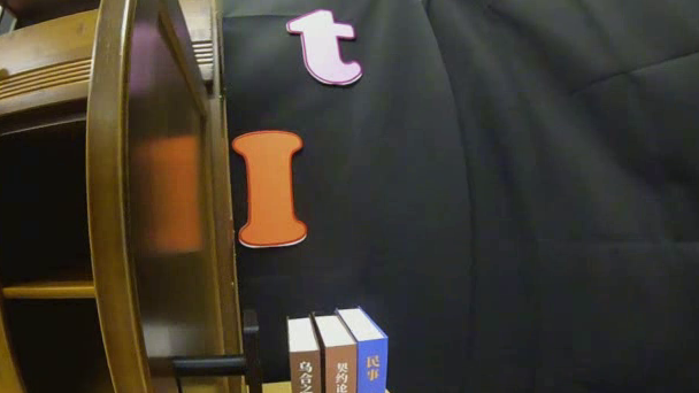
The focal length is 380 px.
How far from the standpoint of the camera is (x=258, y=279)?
0.899 m

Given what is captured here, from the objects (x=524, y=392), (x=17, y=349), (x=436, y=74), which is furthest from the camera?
(x=436, y=74)

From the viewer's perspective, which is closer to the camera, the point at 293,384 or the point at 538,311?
the point at 293,384

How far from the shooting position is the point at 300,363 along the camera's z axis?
417 mm

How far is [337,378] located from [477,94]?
0.950m

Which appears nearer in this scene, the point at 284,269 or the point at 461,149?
the point at 284,269

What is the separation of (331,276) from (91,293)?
677 mm

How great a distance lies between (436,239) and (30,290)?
0.936m

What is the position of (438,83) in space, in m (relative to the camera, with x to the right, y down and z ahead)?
(0.296, -0.398, 1.089)

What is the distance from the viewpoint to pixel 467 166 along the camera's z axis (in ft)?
3.478

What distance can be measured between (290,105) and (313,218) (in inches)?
14.07

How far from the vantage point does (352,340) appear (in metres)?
0.448

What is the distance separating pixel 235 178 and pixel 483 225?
692 millimetres

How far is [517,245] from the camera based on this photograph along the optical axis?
879 millimetres

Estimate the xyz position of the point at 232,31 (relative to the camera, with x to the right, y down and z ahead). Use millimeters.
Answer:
(-307, -572, 966)

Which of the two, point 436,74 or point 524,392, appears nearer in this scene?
point 524,392

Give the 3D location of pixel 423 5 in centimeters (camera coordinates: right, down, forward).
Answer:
(33.5, -81.2, 120.9)

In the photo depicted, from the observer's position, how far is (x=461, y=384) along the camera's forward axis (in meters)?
0.945

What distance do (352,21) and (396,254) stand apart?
0.825 metres

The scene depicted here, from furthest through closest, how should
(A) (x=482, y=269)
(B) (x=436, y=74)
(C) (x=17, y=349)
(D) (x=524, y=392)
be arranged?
(B) (x=436, y=74) → (A) (x=482, y=269) → (D) (x=524, y=392) → (C) (x=17, y=349)

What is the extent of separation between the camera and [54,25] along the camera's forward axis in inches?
12.74

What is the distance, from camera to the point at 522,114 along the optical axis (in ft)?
2.916

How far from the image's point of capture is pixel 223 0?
3.237 ft
